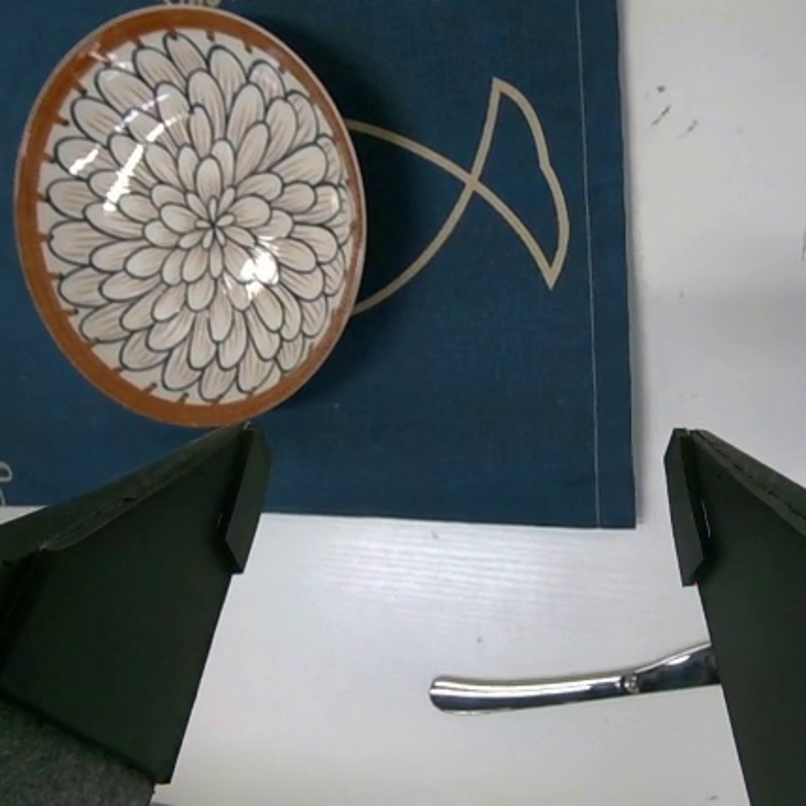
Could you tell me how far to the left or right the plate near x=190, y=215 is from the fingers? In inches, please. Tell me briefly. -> The off-center distance of the plate near x=190, y=215 from the gripper centerline is 6.2 inches left.
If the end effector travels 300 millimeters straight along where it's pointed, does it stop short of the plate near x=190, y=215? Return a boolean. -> false
